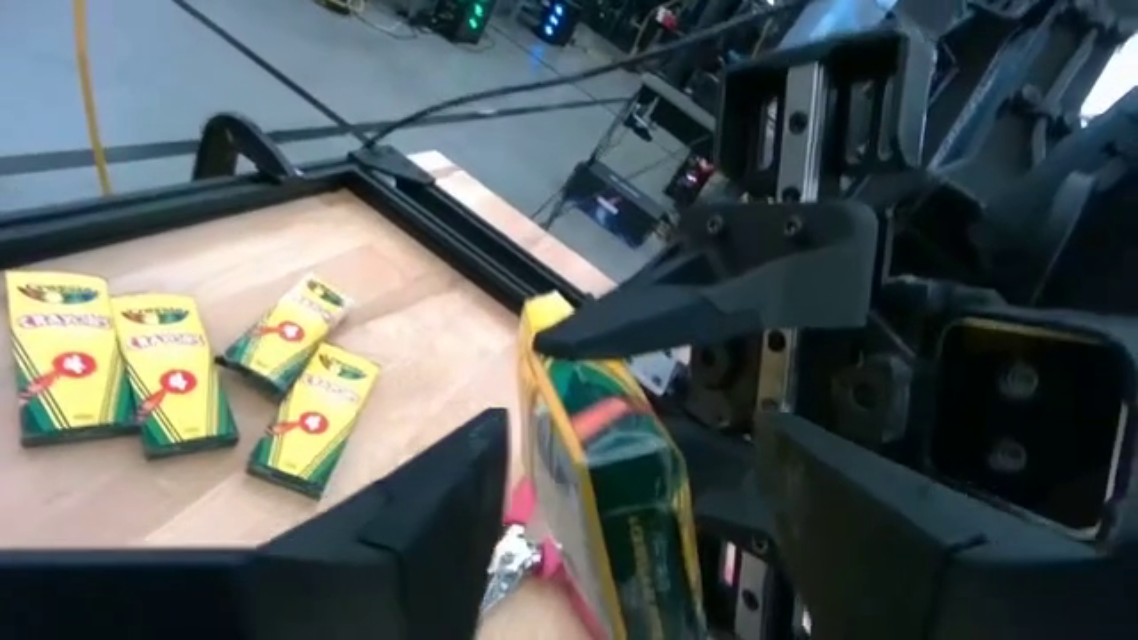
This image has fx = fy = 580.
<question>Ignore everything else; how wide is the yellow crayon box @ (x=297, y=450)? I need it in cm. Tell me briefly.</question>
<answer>roughly 3.7 cm</answer>
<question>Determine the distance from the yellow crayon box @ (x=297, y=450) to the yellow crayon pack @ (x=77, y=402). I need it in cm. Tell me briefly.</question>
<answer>9.1 cm</answer>
